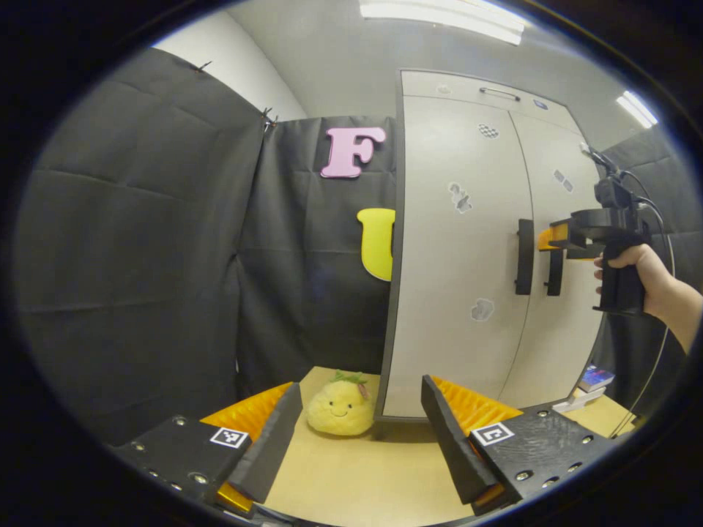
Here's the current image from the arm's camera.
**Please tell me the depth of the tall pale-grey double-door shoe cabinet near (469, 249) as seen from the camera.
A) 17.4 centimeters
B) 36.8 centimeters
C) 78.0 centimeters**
B

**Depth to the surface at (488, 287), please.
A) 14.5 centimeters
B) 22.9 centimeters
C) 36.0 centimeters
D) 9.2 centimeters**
C

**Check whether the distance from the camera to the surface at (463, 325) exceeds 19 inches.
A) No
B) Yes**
A

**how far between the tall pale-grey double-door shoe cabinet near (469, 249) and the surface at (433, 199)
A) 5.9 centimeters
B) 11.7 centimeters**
B

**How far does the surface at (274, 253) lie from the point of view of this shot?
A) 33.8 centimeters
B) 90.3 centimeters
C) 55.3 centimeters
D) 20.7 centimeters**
B

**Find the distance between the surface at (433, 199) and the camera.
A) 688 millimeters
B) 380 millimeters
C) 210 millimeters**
B

